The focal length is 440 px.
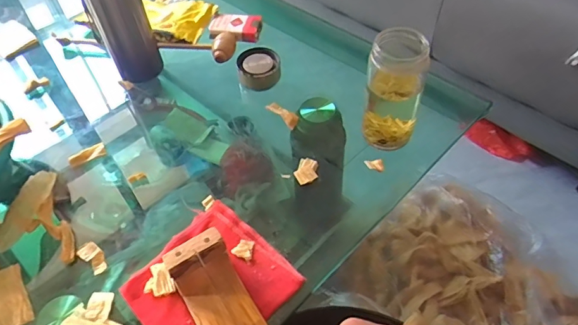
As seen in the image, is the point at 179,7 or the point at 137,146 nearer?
the point at 179,7

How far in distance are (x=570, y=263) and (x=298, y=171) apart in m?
0.772

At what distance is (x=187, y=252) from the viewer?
16.83 inches

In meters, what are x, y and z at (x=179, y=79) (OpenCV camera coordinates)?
(-0.292, -0.220, 1.170)

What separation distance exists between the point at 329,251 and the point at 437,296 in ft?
0.717

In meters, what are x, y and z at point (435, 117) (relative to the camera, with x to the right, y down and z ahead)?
(0.252, -0.078, 0.756)

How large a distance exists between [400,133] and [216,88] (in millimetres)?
674

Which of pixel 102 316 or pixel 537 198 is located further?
pixel 537 198

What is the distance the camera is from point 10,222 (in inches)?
21.48

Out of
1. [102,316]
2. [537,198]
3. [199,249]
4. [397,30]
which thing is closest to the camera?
[199,249]

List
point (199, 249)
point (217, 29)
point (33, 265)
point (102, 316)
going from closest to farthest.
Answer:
1. point (199, 249)
2. point (102, 316)
3. point (217, 29)
4. point (33, 265)

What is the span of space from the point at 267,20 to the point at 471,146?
2.178ft

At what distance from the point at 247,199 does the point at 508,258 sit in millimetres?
549

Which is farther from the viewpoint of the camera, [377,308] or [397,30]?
[377,308]

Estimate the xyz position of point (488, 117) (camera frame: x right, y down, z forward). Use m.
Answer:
(0.518, -0.116, 1.142)

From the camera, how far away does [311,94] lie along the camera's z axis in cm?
127.4

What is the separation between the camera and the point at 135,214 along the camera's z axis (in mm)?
876

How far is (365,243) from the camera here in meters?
0.881

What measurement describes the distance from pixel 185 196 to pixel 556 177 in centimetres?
100.5

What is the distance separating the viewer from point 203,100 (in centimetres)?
118.8

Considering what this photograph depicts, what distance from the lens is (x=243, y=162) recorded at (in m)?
0.858

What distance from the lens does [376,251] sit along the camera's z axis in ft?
2.903

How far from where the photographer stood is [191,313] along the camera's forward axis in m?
0.454
